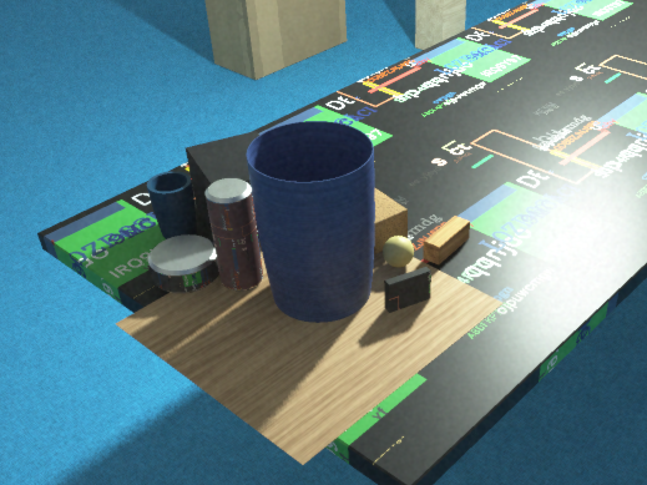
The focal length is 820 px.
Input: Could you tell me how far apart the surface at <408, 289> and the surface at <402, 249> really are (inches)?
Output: 3
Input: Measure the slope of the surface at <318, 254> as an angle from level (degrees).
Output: 88
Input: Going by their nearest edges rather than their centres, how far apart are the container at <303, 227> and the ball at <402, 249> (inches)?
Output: 1
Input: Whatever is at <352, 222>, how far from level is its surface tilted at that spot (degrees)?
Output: 89
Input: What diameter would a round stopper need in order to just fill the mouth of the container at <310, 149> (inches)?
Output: 5
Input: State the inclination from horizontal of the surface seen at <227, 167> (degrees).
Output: 0
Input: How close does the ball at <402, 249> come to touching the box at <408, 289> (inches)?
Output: 2
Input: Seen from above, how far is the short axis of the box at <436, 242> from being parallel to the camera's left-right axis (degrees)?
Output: 42
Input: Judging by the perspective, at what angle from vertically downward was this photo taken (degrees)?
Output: 55
